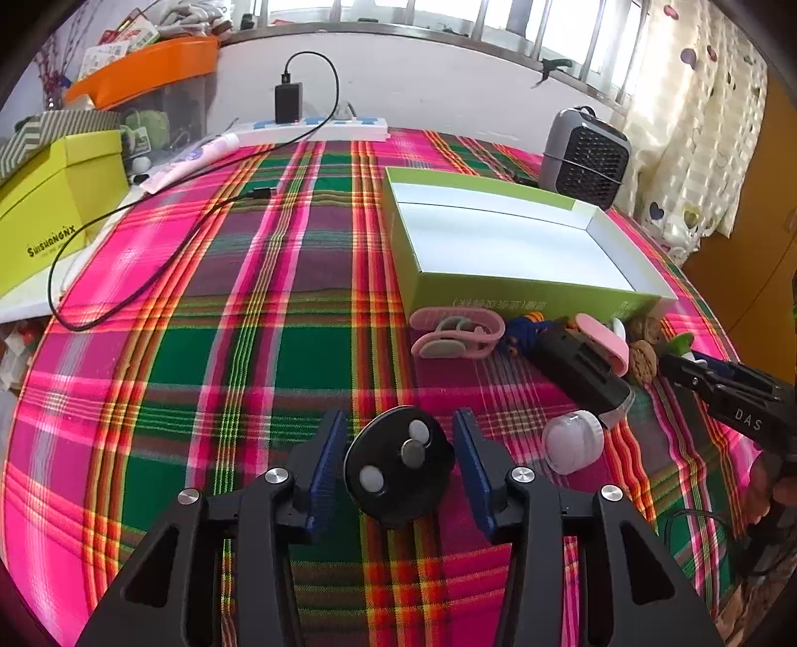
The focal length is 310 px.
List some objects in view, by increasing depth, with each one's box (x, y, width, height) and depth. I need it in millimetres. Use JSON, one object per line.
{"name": "clear plastic jar", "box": [542, 410, 62, 65], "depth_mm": 108}
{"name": "pink plastic clip", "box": [408, 307, 97, 52], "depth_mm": 145}
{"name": "pink plastic clip", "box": [575, 313, 54, 63], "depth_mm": 148}
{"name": "green open box", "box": [382, 167, 294, 154], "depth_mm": 230}
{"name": "gray portable heater", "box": [538, 106, 93, 105], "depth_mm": 267}
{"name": "white pink tube", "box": [140, 133, 101, 61], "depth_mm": 298}
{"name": "black power adapter", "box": [274, 72, 29, 52], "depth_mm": 318}
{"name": "white power strip", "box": [228, 117, 162, 29], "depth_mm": 363}

